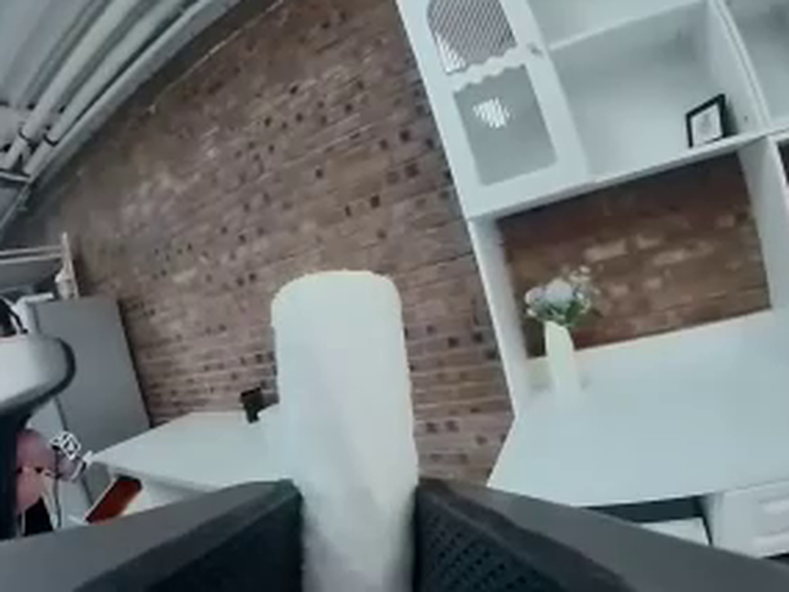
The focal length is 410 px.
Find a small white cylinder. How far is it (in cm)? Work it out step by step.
Pixel: (347, 405)
Endpoints: (288, 464), (415, 453)
Size in pixels = sqrt((415 - 288)^2 + (464 - 453)^2) = 127 px
Physical size ≈ 3.3 cm
Depth = focal length * physical size / size in pixels = 410 * 3.3 / 127 = 10.7 cm
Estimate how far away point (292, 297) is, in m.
0.11
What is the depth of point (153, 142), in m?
1.97
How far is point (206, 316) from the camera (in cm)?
189.0
